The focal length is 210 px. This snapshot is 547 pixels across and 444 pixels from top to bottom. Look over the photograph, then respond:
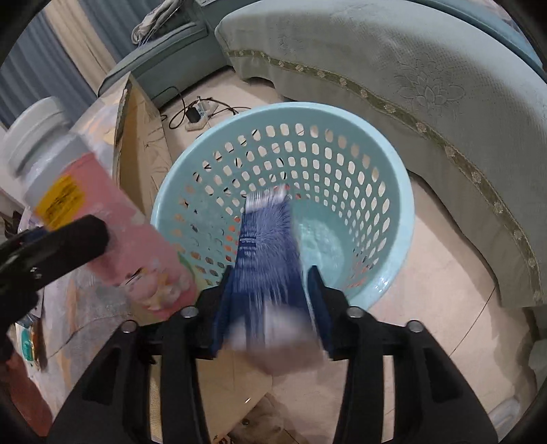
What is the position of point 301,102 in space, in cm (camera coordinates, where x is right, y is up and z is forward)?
(3.6, 15.3, 23.6)

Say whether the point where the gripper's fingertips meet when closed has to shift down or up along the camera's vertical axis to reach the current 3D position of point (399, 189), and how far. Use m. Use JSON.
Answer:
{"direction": "up", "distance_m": 0.065}

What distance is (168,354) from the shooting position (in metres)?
0.052

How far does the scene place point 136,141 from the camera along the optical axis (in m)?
0.442

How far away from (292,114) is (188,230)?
19.9cm

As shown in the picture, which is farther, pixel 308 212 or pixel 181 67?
pixel 181 67

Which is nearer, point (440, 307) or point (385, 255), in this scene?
point (385, 255)

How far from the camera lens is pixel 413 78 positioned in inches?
10.34

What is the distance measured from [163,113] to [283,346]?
1351mm

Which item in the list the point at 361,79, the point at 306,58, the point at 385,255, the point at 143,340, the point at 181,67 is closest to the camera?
the point at 143,340

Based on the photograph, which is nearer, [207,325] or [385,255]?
[207,325]

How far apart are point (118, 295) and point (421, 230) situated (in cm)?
58.0

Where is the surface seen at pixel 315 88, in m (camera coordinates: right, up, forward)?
(0.133, 0.419, 0.554)

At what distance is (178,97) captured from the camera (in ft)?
3.484

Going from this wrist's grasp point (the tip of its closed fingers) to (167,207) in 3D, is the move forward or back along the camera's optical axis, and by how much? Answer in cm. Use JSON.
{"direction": "forward", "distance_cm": 9.5}

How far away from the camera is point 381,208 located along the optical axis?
204 millimetres

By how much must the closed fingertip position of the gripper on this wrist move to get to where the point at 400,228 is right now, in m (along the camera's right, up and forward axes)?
(0.099, 0.031, 0.014)

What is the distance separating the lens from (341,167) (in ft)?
0.895

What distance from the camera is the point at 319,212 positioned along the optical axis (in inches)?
15.74

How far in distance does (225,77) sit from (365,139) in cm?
119.3

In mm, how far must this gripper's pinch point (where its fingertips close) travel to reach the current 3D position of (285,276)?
24

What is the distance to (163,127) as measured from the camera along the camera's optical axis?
936mm

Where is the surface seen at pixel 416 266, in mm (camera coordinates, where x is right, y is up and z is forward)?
(339, -106, 405)

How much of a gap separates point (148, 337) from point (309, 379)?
434 mm

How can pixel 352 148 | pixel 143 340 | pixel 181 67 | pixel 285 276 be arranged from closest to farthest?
pixel 143 340 → pixel 285 276 → pixel 352 148 → pixel 181 67

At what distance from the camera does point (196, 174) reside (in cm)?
26.2

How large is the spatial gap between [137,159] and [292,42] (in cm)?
53.5
